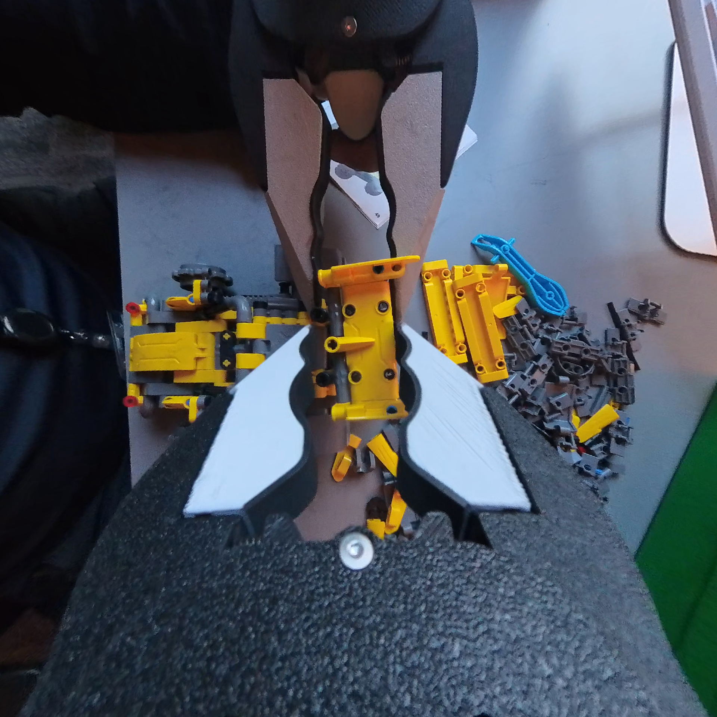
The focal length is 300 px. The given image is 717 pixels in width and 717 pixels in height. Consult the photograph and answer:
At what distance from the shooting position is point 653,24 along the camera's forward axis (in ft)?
0.965

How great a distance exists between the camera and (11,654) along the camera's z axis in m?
0.403

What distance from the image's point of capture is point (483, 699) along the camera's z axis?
0.123 ft

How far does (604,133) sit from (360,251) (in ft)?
0.856

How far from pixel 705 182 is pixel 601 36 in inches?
7.56

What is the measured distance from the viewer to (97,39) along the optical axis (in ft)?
0.631

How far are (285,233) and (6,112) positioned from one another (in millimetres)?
287

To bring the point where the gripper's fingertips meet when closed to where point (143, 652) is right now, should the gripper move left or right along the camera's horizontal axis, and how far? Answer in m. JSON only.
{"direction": "left", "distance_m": 0.029}

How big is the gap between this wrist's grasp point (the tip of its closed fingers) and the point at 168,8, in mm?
234

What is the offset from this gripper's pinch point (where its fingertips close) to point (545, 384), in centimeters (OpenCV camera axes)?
(15.9, 3.6, 10.2)

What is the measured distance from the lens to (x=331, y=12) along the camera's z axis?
0.367 ft

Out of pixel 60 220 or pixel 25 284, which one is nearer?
pixel 25 284

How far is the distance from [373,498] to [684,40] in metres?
0.412

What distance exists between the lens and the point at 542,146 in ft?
0.908

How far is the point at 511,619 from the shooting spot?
44 mm

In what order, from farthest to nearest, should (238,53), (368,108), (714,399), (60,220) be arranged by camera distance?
(60,220), (714,399), (368,108), (238,53)

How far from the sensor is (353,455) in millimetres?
242

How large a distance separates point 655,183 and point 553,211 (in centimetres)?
10.7

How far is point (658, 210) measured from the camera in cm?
28.2

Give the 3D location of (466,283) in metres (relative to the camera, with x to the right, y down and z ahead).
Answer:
(0.088, -0.060, 0.244)

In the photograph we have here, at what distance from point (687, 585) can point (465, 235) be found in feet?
1.019

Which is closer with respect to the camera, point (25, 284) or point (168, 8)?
point (168, 8)

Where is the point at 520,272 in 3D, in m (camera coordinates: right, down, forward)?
(0.134, -0.071, 0.249)

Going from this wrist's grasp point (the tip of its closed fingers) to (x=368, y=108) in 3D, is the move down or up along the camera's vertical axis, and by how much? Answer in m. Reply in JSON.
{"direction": "up", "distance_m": 0.107}

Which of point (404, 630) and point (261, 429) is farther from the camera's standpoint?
point (261, 429)

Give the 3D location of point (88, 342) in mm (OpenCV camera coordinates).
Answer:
(-238, -14, 266)

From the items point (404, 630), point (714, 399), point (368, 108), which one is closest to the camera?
point (404, 630)
